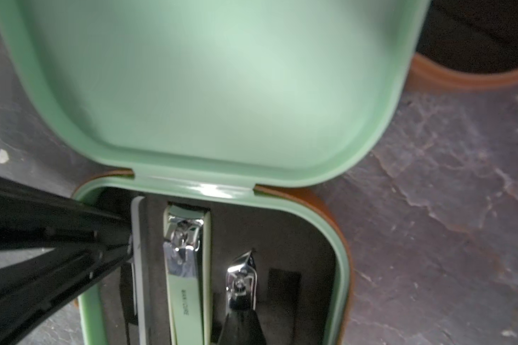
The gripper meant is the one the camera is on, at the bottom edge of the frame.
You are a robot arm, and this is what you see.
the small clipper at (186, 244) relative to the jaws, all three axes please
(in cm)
2.3 centimeters to the left, 3.1 centimeters up and 1.1 centimeters forward
